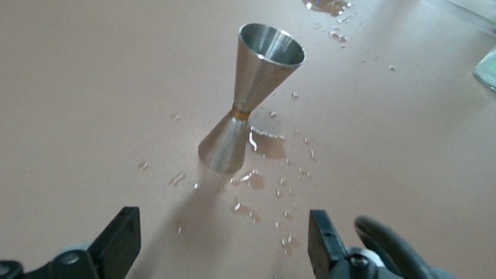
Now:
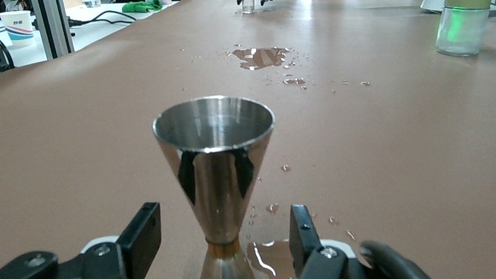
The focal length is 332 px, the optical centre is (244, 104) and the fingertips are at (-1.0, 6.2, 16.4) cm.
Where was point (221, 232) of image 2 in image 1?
[244, 104]
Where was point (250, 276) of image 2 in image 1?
[245, 138]
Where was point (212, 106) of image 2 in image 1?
[275, 34]
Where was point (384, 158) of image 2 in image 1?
[366, 125]
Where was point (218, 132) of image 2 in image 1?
[271, 51]
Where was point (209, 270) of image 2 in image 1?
[225, 121]
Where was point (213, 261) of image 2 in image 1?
[230, 117]
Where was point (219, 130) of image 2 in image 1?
[272, 50]
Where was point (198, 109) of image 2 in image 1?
[267, 32]
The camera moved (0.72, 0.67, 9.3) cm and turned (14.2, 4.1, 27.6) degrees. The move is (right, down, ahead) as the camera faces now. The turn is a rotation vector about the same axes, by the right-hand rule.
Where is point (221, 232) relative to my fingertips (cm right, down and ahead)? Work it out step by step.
Same point in image 1: (244, 104)
Lens distortion: small
Without the rotation = (244, 104) rotated by (-14.2, -4.1, -27.6) degrees = (241, 191)
Disparity in y = 191 − 232 = -41 px
Pixels from centre = 191 − 104 = 87 px
Depth = (focal length × move down − pixels from centre × move ahead) / disparity = (332 × 0.67 − 87 × 9.3) / (-41) = (222.44 − 809.1) / (-41) = -586.66 / (-41) = 14.3 cm
Right of the camera = (x − centre x) × depth / focal length = (221 − 244) × 14.3 / 332 = -1.0 cm
Down from the camera = (y − centre y) × depth / focal length = (232 − 104) × 14.3 / 332 = 5.5 cm
From the fingertips = (right, down, depth) − fingertips = (-1.0, 5.5, 14.3) − (-1.0, 6.2, 16.4) = (0.0, -0.7, -2.1) cm
Is that point where the fingertips would close? yes
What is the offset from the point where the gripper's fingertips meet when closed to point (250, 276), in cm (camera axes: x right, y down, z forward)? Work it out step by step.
Same point in image 1: (245, 138)
Lens distortion: small
Without the rotation = (245, 138) rotated by (-14.2, -4.1, -27.6) degrees = (258, 223)
Disparity in y = 223 − 276 = -53 px
Pixels from centre = 223 − 104 = 119 px
Depth = (focal length × move down − pixels from centre × move ahead) / disparity = (332 × 0.67 − 119 × 9.3) / (-53) = (222.44 − 1106.7) / (-53) = -884.26 / (-53) = 16.7 cm
Right of the camera = (x − centre x) × depth / focal length = (250 − 244) × 16.7 / 332 = 0.3 cm
Down from the camera = (y − centre y) × depth / focal length = (276 − 104) × 16.7 / 332 = 8.7 cm
From the fingertips = (right, down, depth) − fingertips = (0.3, 8.7, 16.7) − (-1.0, 6.2, 16.4) = (1.3, 2.5, 0.3) cm
Is that point where the fingertips would close? no
